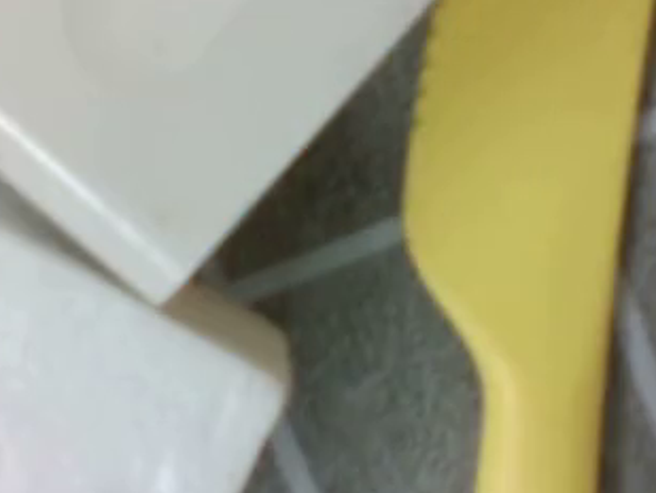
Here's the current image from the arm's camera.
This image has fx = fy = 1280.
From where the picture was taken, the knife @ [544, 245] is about 5.1 inches away.
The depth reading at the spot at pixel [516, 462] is 5.2 inches.
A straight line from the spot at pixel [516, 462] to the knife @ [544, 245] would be 0.9 inches long.
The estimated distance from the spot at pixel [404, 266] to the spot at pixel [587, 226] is 0.7 inches.
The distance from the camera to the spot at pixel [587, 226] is 5.1 inches.
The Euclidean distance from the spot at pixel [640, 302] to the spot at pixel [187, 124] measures 2.3 inches.
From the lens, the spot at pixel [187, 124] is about 4.1 inches away.
